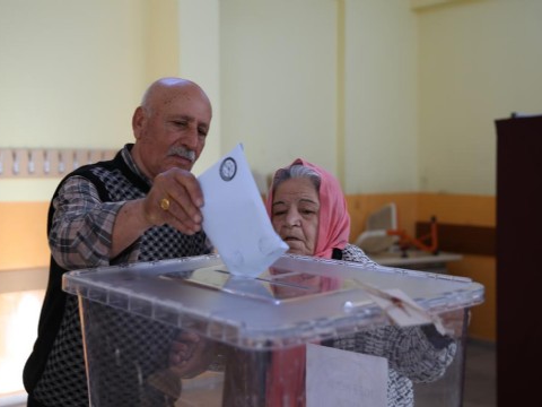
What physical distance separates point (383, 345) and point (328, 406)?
0.42 ft

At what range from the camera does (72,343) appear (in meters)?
1.60

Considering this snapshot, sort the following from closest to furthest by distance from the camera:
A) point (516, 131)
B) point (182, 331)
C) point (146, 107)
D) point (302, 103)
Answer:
point (182, 331) < point (146, 107) < point (516, 131) < point (302, 103)

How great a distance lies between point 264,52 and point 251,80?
248 millimetres

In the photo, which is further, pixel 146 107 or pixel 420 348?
pixel 146 107

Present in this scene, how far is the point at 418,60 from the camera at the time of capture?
669 cm

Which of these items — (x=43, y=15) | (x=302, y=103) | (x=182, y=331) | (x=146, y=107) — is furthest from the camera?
(x=302, y=103)

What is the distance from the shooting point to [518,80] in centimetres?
595

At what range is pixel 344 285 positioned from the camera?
3.75ft

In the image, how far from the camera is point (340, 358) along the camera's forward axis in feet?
3.59

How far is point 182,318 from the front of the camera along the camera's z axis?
1.00m

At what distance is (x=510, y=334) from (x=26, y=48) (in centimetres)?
301

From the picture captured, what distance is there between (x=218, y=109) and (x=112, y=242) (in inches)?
140

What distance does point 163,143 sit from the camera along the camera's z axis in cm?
183

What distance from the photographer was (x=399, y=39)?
654cm

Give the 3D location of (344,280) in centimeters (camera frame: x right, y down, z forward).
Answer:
(12, 12, 119)

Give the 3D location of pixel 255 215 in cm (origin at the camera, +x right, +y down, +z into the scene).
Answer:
(-2, 2, 110)

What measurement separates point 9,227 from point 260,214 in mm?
3470

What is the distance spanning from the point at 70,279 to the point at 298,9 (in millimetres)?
4786

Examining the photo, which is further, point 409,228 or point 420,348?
point 409,228

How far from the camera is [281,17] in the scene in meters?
5.61

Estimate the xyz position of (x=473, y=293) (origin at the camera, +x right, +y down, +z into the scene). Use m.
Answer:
(0.31, 0.14, 1.16)
